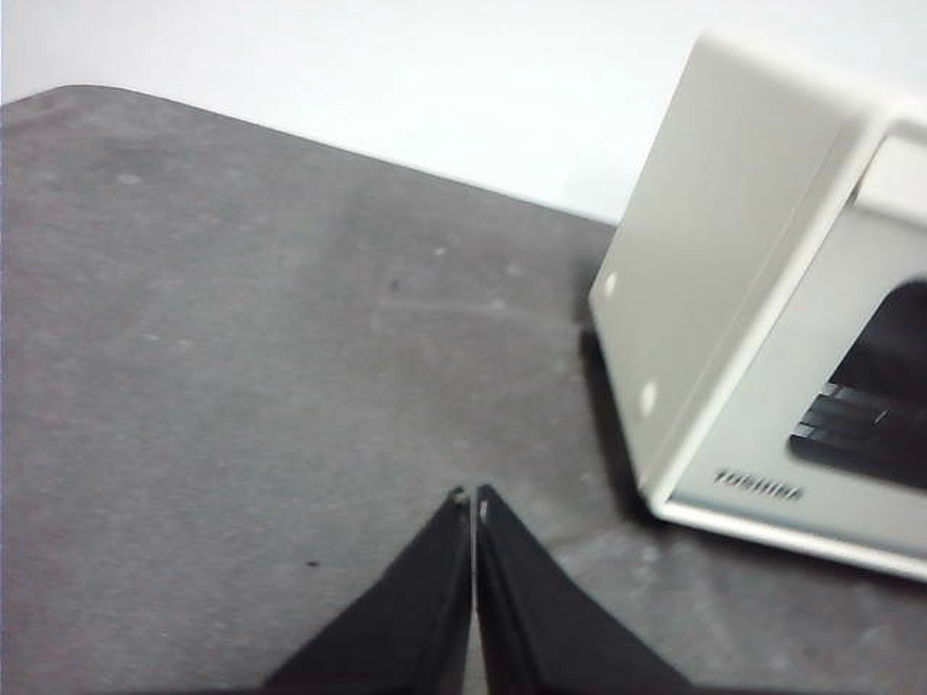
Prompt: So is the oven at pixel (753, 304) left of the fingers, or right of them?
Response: right

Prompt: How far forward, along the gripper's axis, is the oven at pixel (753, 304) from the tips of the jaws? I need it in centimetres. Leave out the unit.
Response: 12.9

